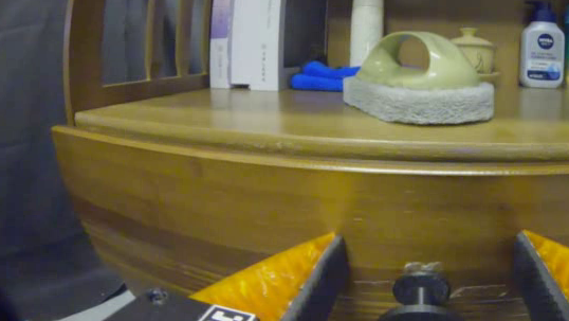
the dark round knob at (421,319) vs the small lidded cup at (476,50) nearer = The dark round knob.
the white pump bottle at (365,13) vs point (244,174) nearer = Point (244,174).
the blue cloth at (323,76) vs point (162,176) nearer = Point (162,176).
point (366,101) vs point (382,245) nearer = Point (382,245).
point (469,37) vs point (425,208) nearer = Point (425,208).
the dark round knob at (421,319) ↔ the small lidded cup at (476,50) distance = 357 mm.
